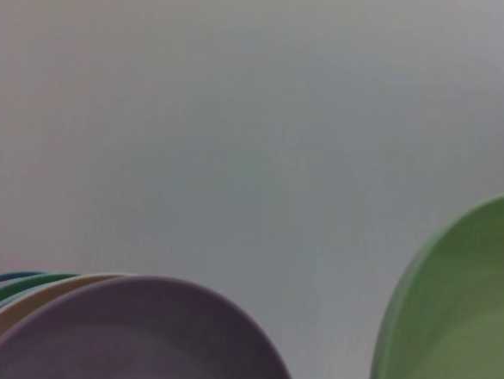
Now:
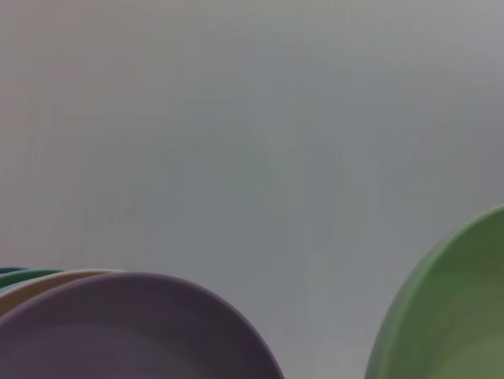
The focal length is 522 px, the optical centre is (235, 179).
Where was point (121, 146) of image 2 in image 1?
[136, 157]
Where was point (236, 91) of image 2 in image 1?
[246, 104]
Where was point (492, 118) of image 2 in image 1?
[498, 131]
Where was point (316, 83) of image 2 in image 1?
[324, 97]
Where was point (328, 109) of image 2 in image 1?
[336, 122]
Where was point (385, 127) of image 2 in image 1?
[392, 140]
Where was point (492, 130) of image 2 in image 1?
[498, 143]
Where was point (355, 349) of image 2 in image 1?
[362, 356]
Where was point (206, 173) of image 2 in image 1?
[217, 183]
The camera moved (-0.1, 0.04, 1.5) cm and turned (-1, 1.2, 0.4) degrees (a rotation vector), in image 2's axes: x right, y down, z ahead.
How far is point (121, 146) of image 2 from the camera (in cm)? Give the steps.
In image 1: (136, 157)
Lens distortion: small
Corrected for the turn = (136, 157) rotated by (1, -1.2, -0.4) degrees = (124, 148)
Shift in x = 124 - 121 = 3 px, too small to triangulate
Estimated depth ≈ 41.1 cm
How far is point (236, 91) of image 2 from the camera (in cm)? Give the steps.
In image 1: (246, 104)
Lens distortion: small
Corrected for the turn = (246, 104) rotated by (1, -1.2, -0.4) degrees = (235, 95)
Shift in y = 95 - 91 = 4 px, too small to triangulate
Estimated depth ≈ 44.5 cm
